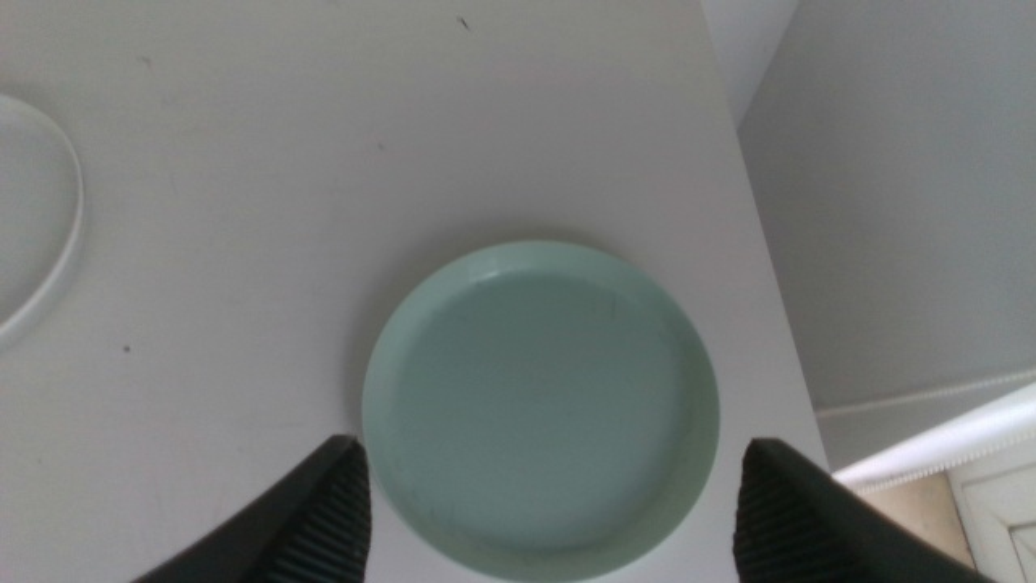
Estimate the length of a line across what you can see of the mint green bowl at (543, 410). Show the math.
Physical span ≈ 19.0 cm
Edges: (363, 412), (719, 412)
Span in the image = 719 - 363 = 356 px
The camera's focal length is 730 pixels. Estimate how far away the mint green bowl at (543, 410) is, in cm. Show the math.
Distance from the camera = focal length × physical span / span in the image = 730 × 19.0 / 356 = 39.0 cm
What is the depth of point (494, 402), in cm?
39.9
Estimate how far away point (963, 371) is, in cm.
50.3
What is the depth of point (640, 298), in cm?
42.3
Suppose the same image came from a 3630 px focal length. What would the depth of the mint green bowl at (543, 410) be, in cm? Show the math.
Distance from the camera = focal length × physical span / span in the image = 3630 × 19.0 / 356 = 193.7 cm
